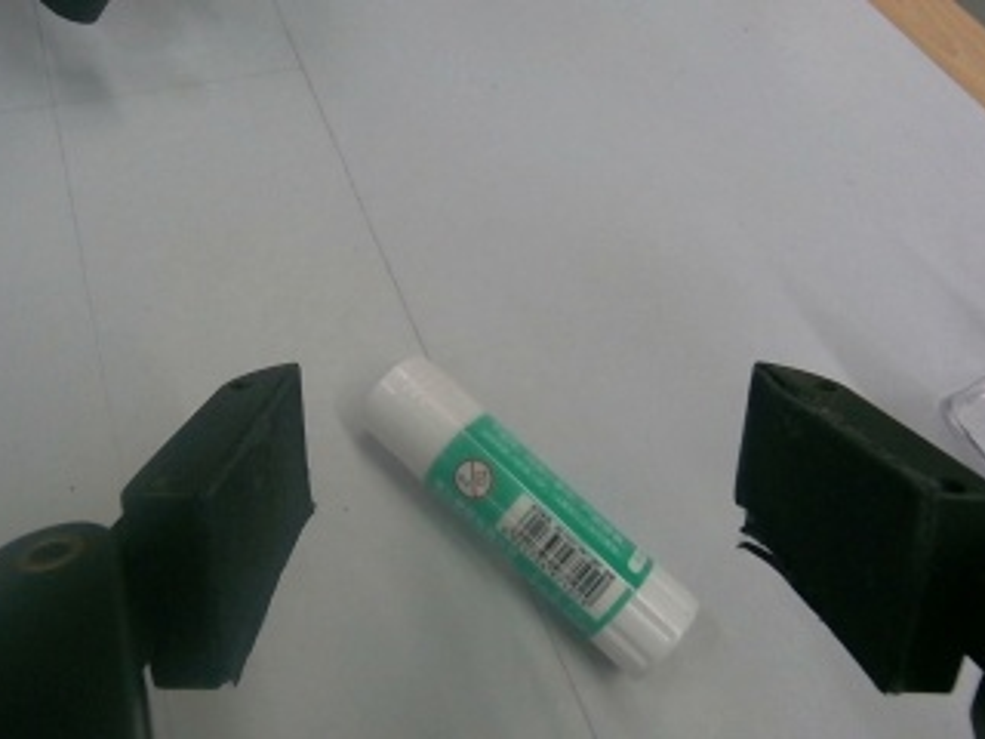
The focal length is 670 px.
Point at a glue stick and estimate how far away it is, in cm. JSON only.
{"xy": [527, 512], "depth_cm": 16.2}
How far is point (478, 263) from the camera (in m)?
0.228
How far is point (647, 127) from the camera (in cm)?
27.7
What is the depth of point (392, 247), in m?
0.227
